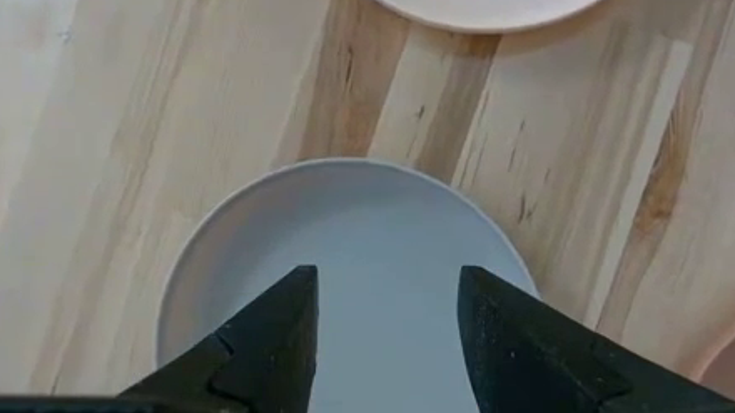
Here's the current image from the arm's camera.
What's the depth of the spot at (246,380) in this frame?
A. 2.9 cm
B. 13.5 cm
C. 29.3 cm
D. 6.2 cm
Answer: D
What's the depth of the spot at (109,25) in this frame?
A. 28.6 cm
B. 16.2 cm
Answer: A
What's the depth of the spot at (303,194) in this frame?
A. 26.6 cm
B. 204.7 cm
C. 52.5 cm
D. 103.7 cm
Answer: A
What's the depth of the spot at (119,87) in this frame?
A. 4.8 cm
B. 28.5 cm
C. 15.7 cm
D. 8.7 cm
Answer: B
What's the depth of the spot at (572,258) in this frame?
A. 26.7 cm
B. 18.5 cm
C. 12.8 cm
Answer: A
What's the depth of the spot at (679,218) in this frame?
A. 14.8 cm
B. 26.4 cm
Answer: B
